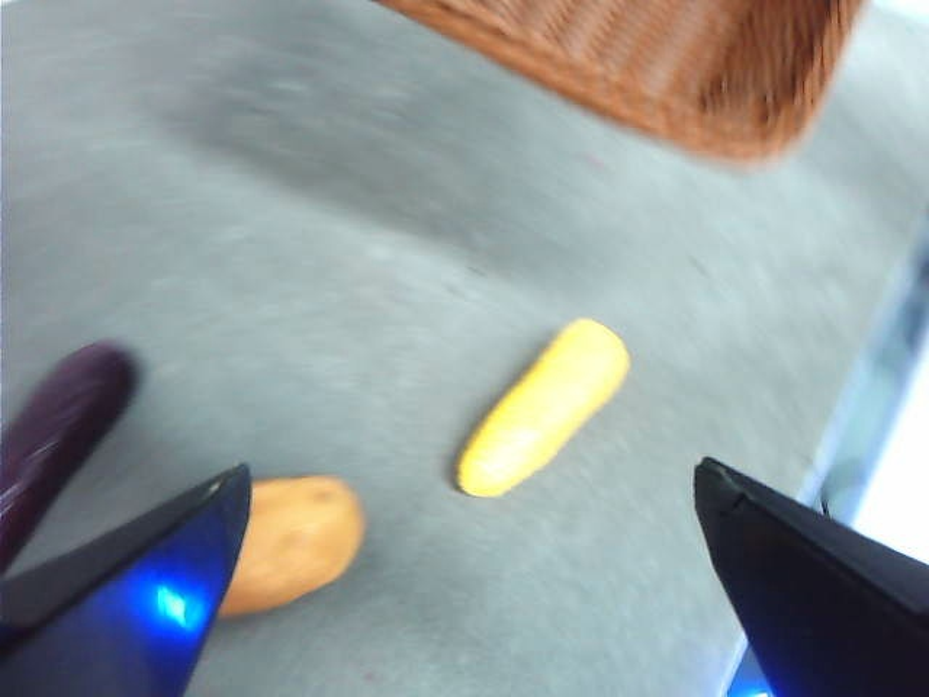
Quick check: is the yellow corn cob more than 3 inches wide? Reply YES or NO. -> NO
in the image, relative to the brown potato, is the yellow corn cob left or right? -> right
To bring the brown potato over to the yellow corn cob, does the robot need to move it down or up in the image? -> up
